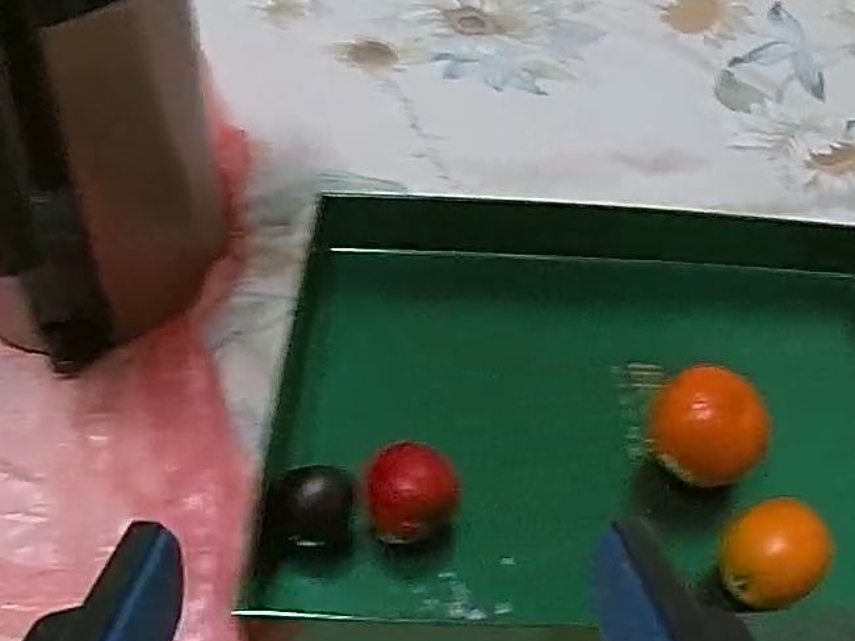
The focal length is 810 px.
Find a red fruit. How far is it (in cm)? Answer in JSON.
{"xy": [411, 490], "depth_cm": 26.0}
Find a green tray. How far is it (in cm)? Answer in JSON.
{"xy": [490, 309], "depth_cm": 36.4}
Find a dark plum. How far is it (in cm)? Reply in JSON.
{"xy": [315, 503], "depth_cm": 26.0}
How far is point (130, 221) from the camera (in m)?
0.33
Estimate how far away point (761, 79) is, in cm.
52.7
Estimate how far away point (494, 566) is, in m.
0.27
